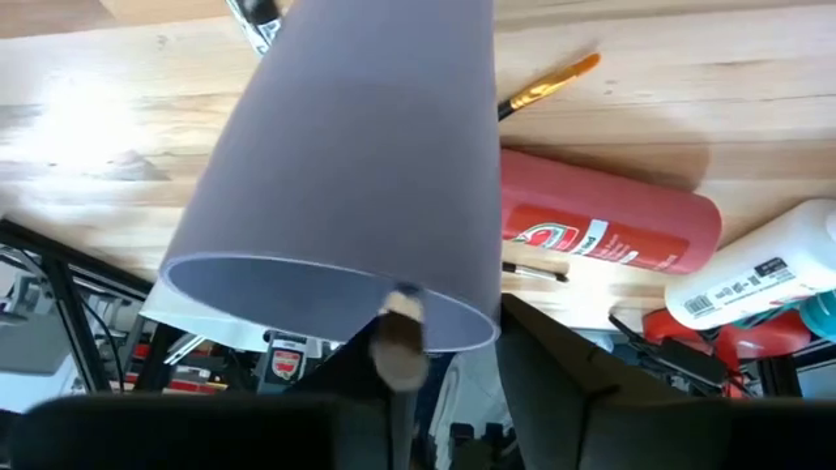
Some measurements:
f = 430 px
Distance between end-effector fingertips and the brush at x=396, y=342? From the fingertips, the distance to the brush at x=396, y=342 comes to 37 millimetres.
